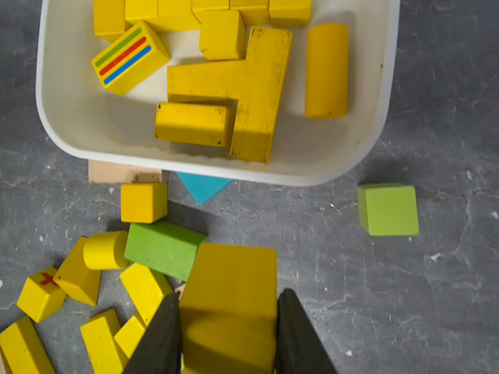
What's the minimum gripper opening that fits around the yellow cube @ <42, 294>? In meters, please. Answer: Approx. 0.038 m.
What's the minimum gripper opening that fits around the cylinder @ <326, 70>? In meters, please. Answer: Approx. 0.029 m.
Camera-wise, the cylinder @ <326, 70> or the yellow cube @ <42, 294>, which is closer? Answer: The cylinder.
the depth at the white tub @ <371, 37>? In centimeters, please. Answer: Approx. 18.7 cm.
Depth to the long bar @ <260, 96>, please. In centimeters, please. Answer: Approx. 21.6 cm.
